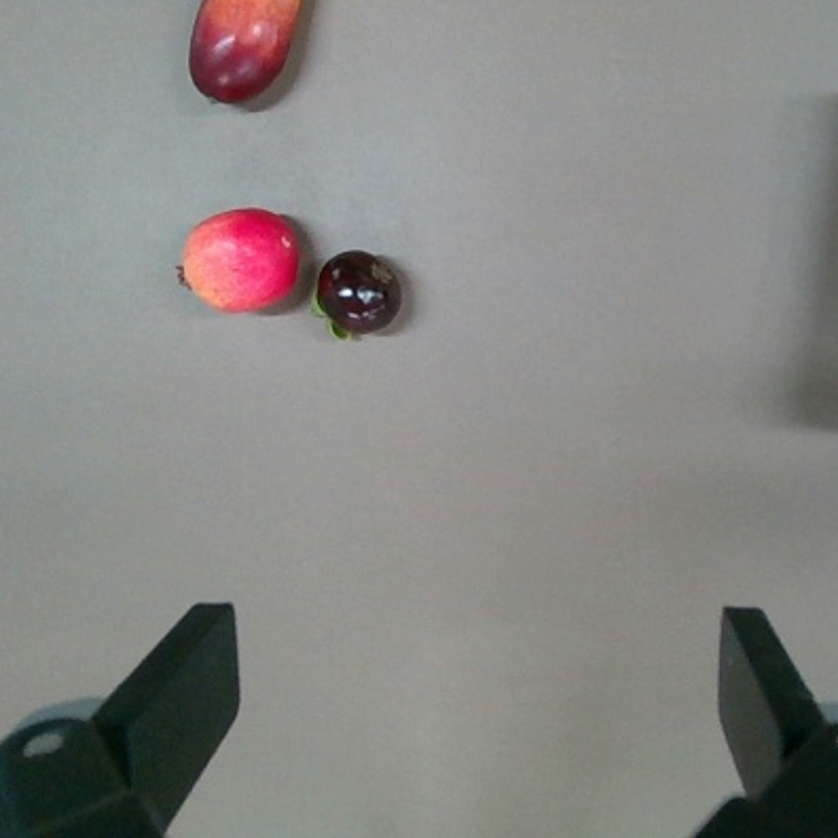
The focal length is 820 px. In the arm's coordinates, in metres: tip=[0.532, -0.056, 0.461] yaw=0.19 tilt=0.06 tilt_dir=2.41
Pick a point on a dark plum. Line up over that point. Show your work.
Dark plum: at (356, 286)
Spot straight below the gripper: (540, 396)
Offset right in the picture ≈ -0.126 m
Offset up in the picture ≈ 0.084 m
Picture right, in the arm's axes = (cos(yaw), sin(yaw)) = (cos(0.19), sin(0.19)) = (0.982, 0.189)
Picture up, in the arm's axes = (-sin(yaw), cos(yaw)) = (-0.189, 0.982)
Move = offset right * picture right + offset up * picture up = -0.126 * (0.982, 0.189) + 0.084 * (-0.189, 0.982) = (-0.140, 0.059) m
Target = tip + move = (0.532, -0.056) + (-0.140, 0.059) = (0.392, 0.003) m
Distance to move = sqrt((-0.140)^2 + 0.059^2) = 0.152 m
Lined up to begin with (within 0.02 m)? 0.152 >= 0.02, so no
